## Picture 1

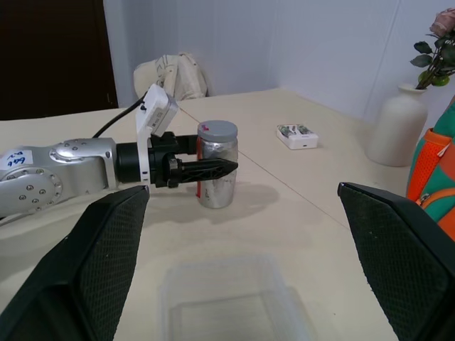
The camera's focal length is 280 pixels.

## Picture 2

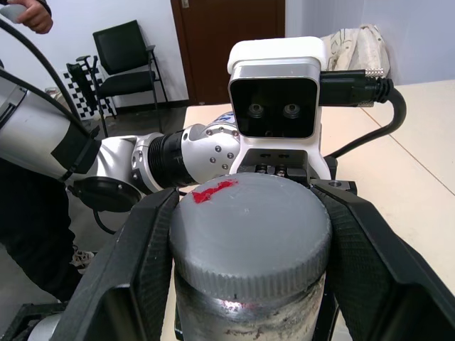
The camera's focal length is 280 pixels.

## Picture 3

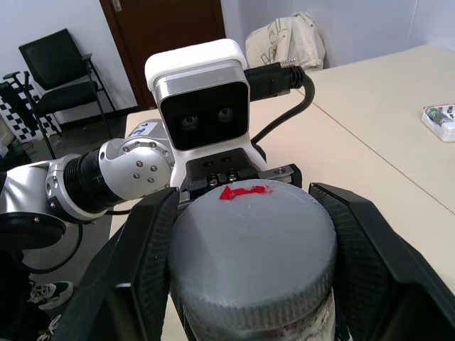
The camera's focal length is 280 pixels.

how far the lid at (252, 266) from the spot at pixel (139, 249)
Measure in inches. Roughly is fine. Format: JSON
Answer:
{"result_in": 1}
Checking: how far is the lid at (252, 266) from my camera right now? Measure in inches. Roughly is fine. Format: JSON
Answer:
{"result_in": 3}
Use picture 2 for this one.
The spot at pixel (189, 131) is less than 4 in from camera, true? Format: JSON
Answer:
{"result": false}
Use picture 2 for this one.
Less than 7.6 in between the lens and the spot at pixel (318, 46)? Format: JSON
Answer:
{"result": true}
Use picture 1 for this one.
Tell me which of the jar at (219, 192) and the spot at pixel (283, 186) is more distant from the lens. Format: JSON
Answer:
{"result": "spot at pixel (283, 186)"}
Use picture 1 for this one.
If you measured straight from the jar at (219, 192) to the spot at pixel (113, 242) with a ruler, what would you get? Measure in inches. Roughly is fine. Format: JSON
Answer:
{"result_in": 12}
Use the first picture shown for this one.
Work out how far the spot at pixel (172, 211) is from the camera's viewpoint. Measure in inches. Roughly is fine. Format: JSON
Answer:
{"result_in": 15}
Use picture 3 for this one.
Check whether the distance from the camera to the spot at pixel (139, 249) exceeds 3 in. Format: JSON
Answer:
{"result": false}
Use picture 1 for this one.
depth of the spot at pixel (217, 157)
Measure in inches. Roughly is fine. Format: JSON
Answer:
{"result_in": 13}
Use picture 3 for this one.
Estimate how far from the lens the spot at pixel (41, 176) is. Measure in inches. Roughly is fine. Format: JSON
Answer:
{"result_in": 10}
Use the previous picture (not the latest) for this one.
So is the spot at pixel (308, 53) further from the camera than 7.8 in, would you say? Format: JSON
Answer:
{"result": false}
